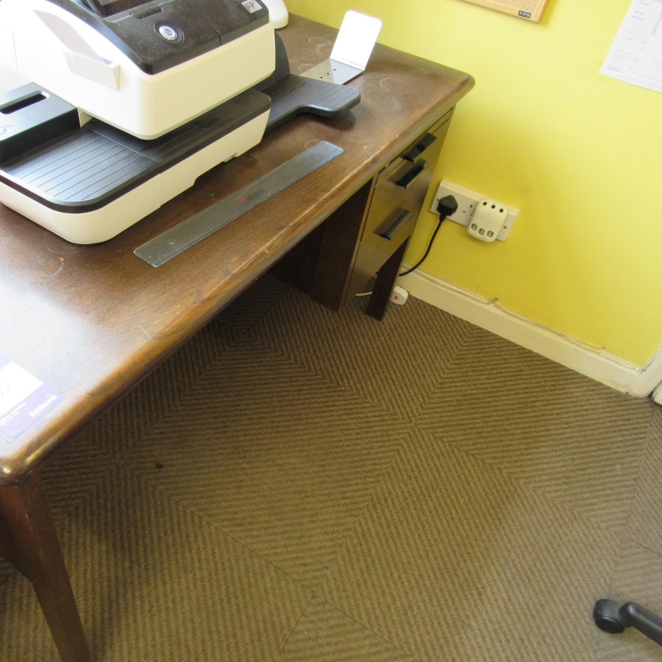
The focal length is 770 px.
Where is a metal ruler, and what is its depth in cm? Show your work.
Location: (235, 206)
Edge pixels: (141, 259), (335, 145)
Size in the image = √((335 - 141)² + (259 - 145)²) = 225 px
True size ≈ 34.9 cm
Distance = focal length × true size / size in the image = 770 × 34.9 / 225 = 119.4 cm
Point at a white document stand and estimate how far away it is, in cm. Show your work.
Location: (348, 49)
Edge pixels: (325, 80), (374, 17)
Size in the image = √((374 - 325)² + (80 - 17)²) = 80 px
True size ≈ 16.0 cm
Distance = focal length × true size / size in the image = 770 × 16.0 / 80 = 154.0 cm
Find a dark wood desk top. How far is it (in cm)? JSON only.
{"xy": [103, 285], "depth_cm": 107.4}
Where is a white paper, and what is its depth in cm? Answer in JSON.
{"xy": [2, 392], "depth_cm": 94.9}
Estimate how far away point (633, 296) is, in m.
1.813
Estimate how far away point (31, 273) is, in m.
1.082
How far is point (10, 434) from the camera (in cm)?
91.4
